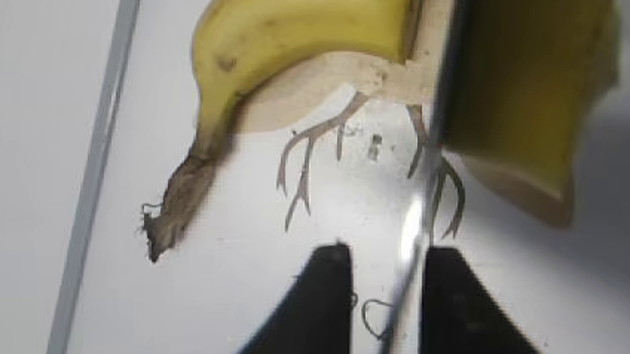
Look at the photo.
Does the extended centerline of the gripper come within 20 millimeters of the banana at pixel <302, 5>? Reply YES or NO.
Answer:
NO.
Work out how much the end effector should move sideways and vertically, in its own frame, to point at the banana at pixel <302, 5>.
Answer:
26 millimeters left, 22 millimeters up.
